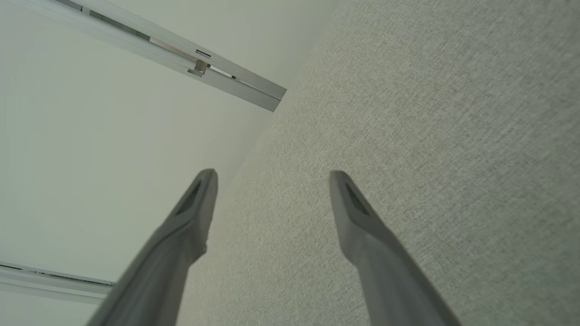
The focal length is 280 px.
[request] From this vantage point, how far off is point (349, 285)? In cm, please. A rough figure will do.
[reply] 19 cm
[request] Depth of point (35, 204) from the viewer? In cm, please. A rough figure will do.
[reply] 81 cm
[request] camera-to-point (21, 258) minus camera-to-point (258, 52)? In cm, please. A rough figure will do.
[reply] 26 cm
